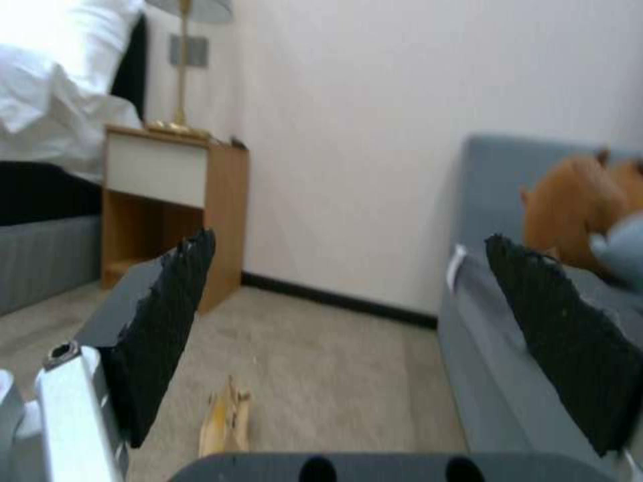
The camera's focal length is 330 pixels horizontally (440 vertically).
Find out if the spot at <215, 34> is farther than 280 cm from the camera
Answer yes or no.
no
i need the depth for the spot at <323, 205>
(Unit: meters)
roughly 1.336 m
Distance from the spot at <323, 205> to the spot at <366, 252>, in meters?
roughly 0.224 m
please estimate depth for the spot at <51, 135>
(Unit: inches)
roughly 35.4 in
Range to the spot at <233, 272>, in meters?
roughly 1.318 m
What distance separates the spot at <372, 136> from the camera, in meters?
roughly 1.277 m
